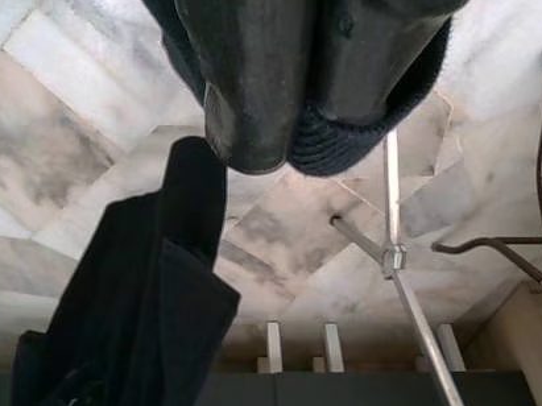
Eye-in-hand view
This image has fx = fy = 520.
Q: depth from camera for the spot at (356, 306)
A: 64.7 in
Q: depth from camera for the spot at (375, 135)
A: 3.1 in
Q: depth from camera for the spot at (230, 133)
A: 3.3 in
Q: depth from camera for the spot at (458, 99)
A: 42.3 in
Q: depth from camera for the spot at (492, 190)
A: 50.5 in
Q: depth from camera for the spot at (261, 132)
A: 3.2 in
